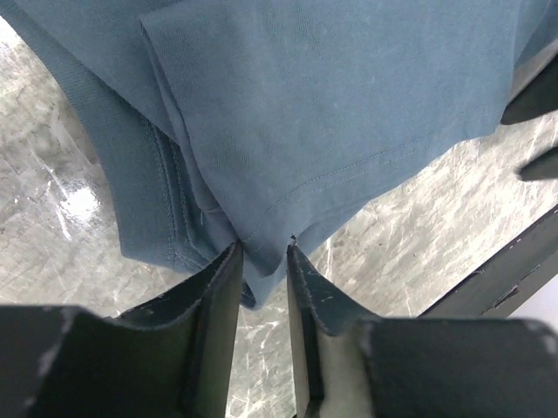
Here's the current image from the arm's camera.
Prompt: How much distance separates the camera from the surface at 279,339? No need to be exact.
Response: roughly 24 cm

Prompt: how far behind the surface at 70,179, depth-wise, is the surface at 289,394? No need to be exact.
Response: roughly 14 cm

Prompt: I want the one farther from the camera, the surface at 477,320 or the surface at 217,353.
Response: the surface at 217,353

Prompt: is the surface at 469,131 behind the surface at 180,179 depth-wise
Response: yes

